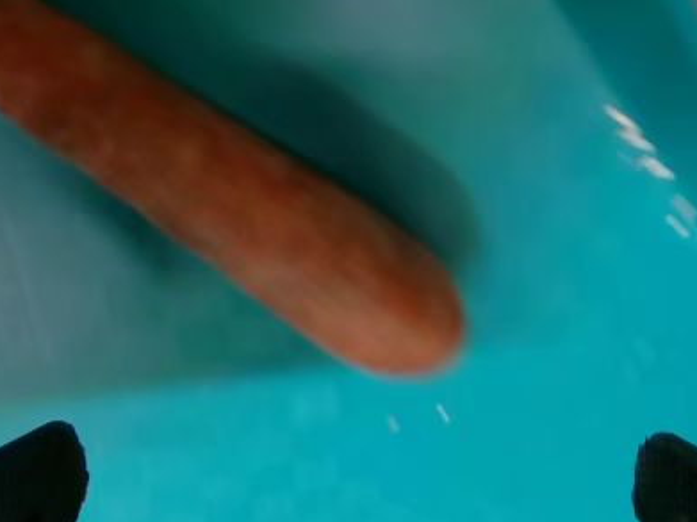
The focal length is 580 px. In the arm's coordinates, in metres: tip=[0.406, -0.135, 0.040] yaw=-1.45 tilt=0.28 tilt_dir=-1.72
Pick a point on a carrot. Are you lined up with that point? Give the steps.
Carrot: pixel (318, 257)
Where the gripper would land: (307, 309)
Gap right in the image ≈ -0.002 m
Gap up in the image ≈ 0.028 m
Image right, in the arm's axes = (cos(yaw), sin(yaw)) = (cos(-1.45), sin(-1.45)) = (0.121, -0.993)
Image up, in the arm's axes = (-sin(yaw), cos(yaw)) = (0.993, 0.121)
Move = gap right * image right + gap up * image up = -0.002 * (0.121, -0.993) + 0.028 * (0.993, 0.121) = (0.028, 0.005) m
Target = tip + move = (0.406, -0.135) + (0.028, 0.005) = (0.434, -0.130) m
Length of the move = sqrt(0.028^2 + 0.005^2) = 0.028 m
Lined up (within 0.02 m)? 0.028 >= 0.02, so no
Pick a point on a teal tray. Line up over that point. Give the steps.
Teal tray: pixel (485, 68)
Where the gripper would land: (307, 309)
Gap right in the image ≈ 0.037 m
Gap up in the image ≈ 0.052 m
Image right, in the arm's axes = (cos(yaw), sin(yaw)) = (cos(-1.45), sin(-1.45)) = (0.121, -0.993)
Image up, in the arm's axes = (-sin(yaw), cos(yaw)) = (0.993, 0.121)
Move = gap right * image right + gap up * image up = 0.037 * (0.121, -0.993) + 0.052 * (0.993, 0.121) = (0.056, -0.030) m
Target = tip + move = (0.406, -0.135) + (0.056, -0.030) = (0.462, -0.165) m
Length of the move = sqrt(0.056^2 + (-0.030)^2) = 0.064 m
Already lined up (within 0.02 m)? 0.064 >= 0.02, so no
